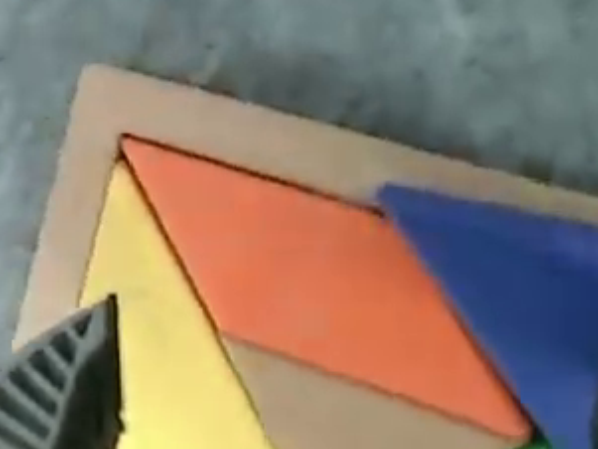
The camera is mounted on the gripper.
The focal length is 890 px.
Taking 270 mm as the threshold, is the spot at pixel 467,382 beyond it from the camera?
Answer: No.
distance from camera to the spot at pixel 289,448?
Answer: 148 mm.
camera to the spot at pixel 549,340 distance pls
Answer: 134 mm.
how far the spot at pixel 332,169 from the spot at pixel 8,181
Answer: 58 mm.
